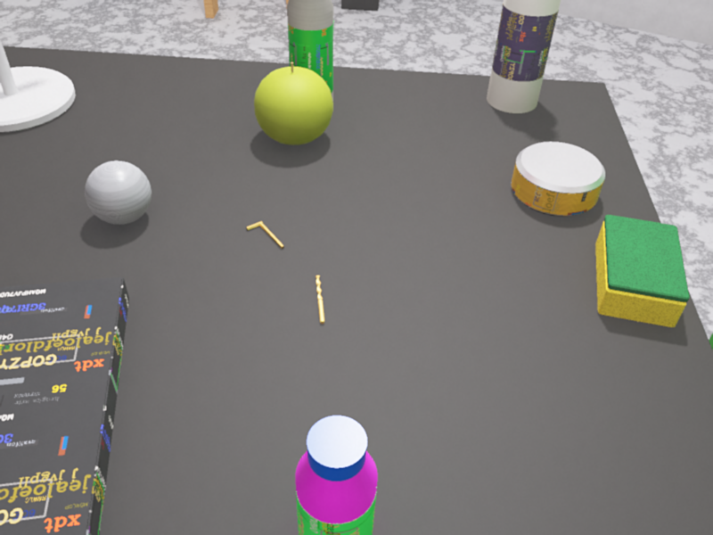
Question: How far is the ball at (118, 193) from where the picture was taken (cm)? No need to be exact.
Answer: 59 centimeters

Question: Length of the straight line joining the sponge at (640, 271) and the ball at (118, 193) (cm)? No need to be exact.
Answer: 44 centimeters

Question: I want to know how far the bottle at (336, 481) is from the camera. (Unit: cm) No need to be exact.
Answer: 34 centimeters

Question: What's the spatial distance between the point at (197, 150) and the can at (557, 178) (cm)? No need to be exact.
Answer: 37 centimeters

